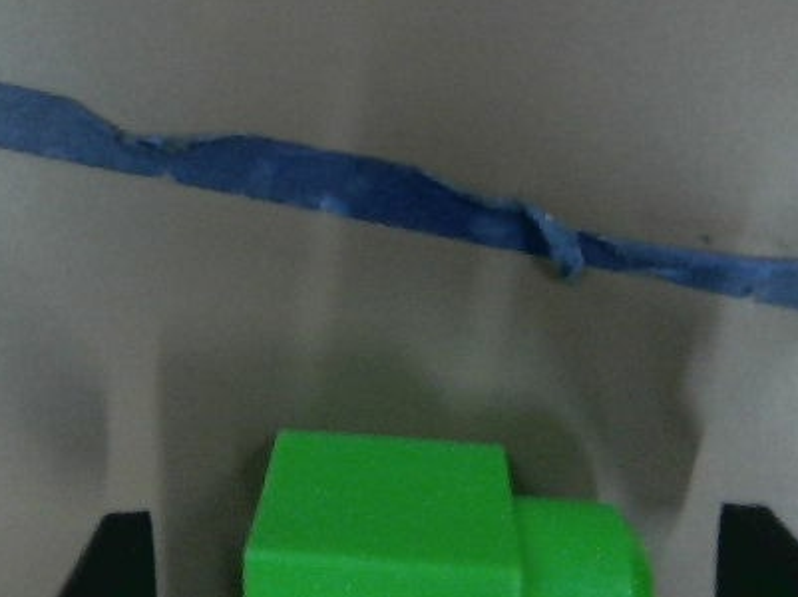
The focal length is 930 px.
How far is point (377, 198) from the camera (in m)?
0.14
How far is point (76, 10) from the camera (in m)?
0.14
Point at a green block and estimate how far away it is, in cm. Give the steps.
Pixel: (395, 556)
Opposite edges: (245, 553), (641, 553)
Apparent span = 641 − 245 = 396 px
Actual span ≈ 5.7 cm
Depth = focal length × actual span ÷ apparent span = 930 × 5.7 ÷ 396 = 13.4 cm
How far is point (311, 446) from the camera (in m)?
0.15
